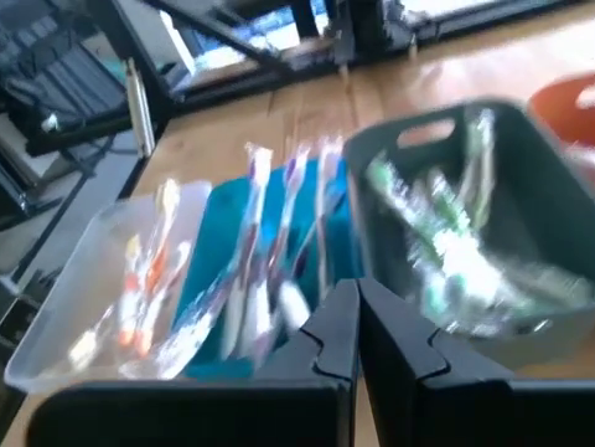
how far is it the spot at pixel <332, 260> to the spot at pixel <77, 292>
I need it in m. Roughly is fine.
Looks like 0.23 m.
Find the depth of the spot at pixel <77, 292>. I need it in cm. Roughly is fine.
Close to 36 cm.
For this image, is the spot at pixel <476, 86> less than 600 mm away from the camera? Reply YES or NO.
YES
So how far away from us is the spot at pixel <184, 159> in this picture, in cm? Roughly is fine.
Its depth is about 57 cm.
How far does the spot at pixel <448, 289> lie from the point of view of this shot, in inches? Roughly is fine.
Somewhere near 8 in.
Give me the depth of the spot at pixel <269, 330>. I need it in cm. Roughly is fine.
That's 23 cm.
